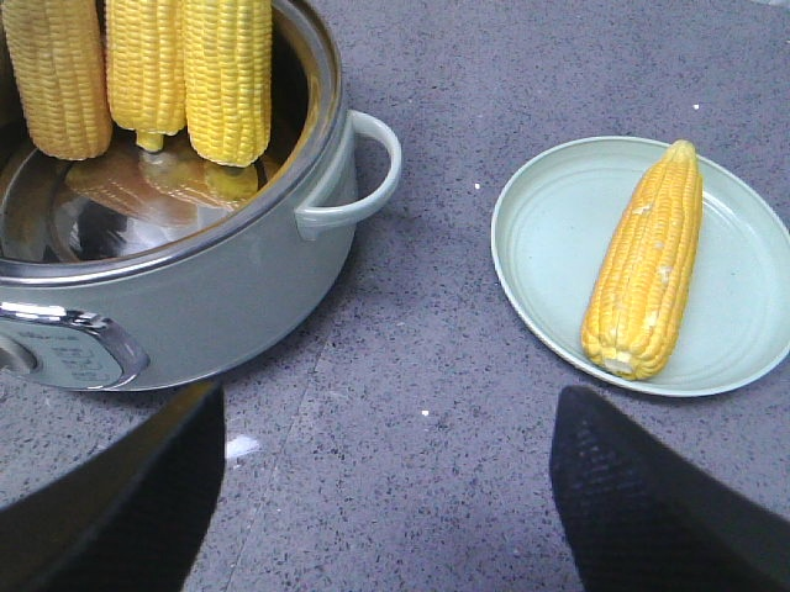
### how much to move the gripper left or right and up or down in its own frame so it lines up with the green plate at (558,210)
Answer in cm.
Shift 11.9 centimeters right and 4.0 centimeters down.

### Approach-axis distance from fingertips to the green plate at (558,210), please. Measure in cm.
31.9 centimeters.

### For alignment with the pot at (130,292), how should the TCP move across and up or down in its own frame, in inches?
Move the gripper 4.4 inches left and 1.1 inches down.

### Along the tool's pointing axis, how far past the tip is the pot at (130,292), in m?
About 0.142 meters.

